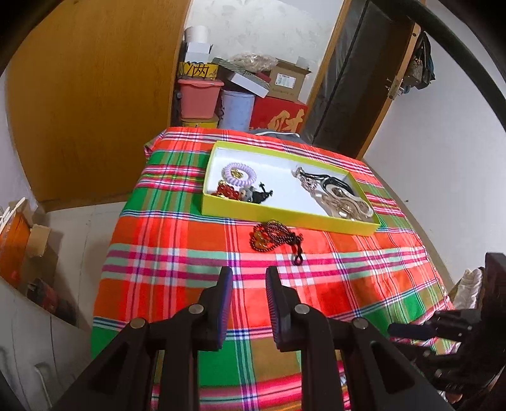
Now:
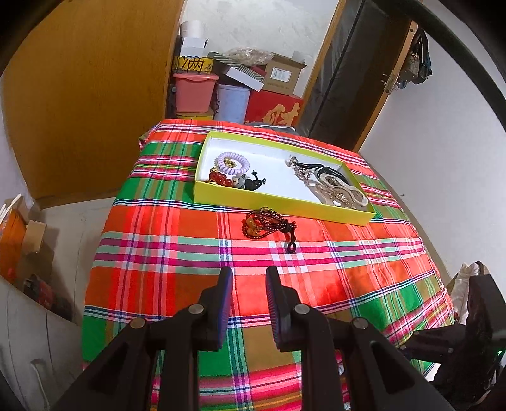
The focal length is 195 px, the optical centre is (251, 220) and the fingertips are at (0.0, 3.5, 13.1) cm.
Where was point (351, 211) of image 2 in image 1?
[356, 223]
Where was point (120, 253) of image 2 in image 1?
[128, 265]
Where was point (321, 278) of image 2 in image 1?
[327, 290]
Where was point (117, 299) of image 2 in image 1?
[127, 311]
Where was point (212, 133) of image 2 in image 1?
[219, 142]
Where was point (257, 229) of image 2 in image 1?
[264, 242]
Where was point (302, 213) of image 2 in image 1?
[309, 225]
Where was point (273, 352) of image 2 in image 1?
[280, 362]
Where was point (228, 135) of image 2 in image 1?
[234, 145]
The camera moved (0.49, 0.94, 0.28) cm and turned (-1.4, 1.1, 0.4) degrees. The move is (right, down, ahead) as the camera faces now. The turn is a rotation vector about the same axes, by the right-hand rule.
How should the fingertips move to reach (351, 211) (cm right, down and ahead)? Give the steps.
Match in image 1: (356, 223)
Lens distortion: too large to triangulate
Depth by eye ≈ 26.2 cm
Right of the camera ≈ 14.8 cm
Down from the camera ≈ -1.3 cm
From the fingertips = (right, down, depth) - fingertips = (14.8, -1.3, 26.2) - (0.0, 3.5, 13.1) = (14.8, -4.8, 13.1) cm
Between the fingers? no
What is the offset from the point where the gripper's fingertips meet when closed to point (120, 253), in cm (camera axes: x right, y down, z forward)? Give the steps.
Match in image 1: (128, 265)
Lens distortion: too large to triangulate
Depth by eye ≈ 16.4 cm
Right of the camera ≈ -13.4 cm
Down from the camera ≈ 3.4 cm
From the fingertips = (right, down, depth) - fingertips = (-13.4, 3.4, 16.4) - (0.0, 3.5, 13.1) = (-13.4, -0.1, 3.3) cm
Between the fingers? no
